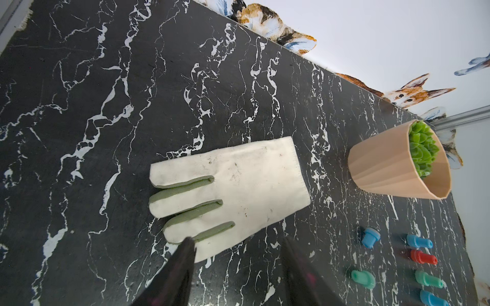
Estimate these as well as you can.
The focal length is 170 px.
Operator: Let me know the length of the glove. Measure in millimeters.
Robot: From one end to the other, the glove is roughly 248mm.
Operator: How far is it from the glove at (233, 189) over to the blue cap at (371, 234), in millimeters?
Robot: A straight line from the glove at (233, 189) to the blue cap at (371, 234) would be 313mm long.
Operator: Tell me the distance between the camera and the glove. Measure in millimeters.
Robot: The glove sits 266mm from the camera.
Operator: Range to the blue cap at (371, 234), in millimeters?
Robot: Measured from the camera, the blue cap at (371, 234) is 352mm away.
